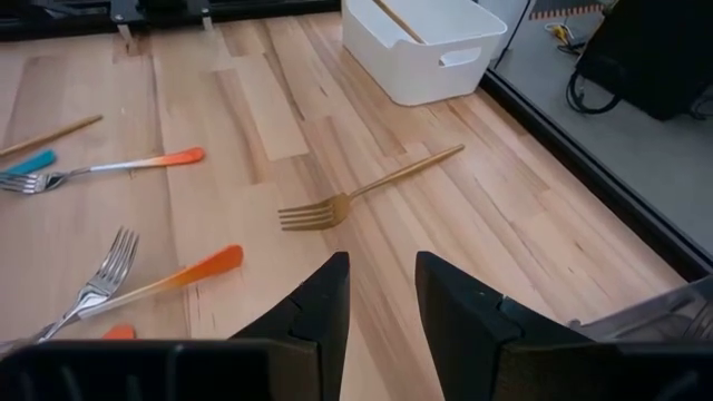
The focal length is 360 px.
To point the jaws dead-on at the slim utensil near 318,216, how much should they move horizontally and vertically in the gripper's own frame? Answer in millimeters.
left by 41 mm, then down by 63 mm
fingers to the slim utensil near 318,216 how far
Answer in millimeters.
about 202 mm
